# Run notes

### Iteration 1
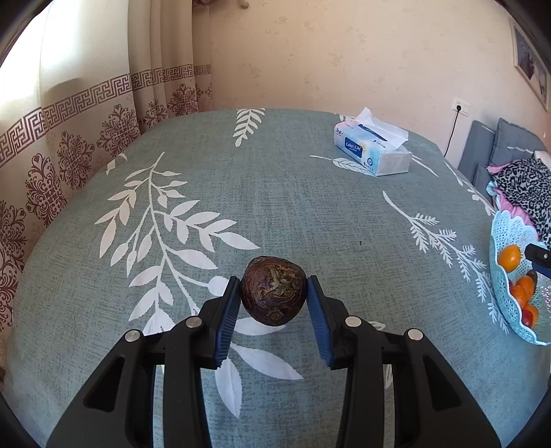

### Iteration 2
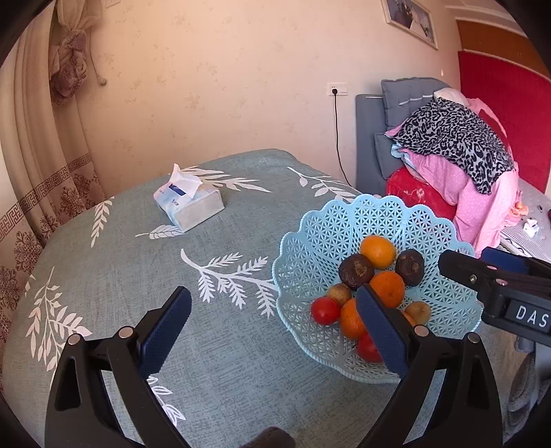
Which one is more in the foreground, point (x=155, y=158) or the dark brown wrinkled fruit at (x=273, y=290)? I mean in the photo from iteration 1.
The dark brown wrinkled fruit at (x=273, y=290)

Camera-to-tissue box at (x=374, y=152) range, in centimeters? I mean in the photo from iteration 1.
About 28.0 centimeters

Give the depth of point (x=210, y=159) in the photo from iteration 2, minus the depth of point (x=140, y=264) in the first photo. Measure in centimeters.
91.4 centimeters

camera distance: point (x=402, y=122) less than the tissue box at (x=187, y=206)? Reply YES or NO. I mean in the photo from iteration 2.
NO

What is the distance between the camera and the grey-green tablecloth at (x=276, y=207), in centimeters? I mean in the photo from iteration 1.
About 23.9 centimeters

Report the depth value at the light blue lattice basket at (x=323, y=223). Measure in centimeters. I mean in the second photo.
About 24.7 centimeters

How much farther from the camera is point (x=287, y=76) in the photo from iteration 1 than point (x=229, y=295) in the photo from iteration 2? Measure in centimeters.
62.1 centimeters

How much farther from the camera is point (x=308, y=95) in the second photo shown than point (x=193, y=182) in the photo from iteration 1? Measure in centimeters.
84.9 centimeters

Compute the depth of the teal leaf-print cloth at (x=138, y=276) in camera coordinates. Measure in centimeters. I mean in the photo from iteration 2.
About 25.9 centimeters

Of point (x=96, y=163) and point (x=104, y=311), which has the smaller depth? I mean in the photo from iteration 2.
Point (x=104, y=311)

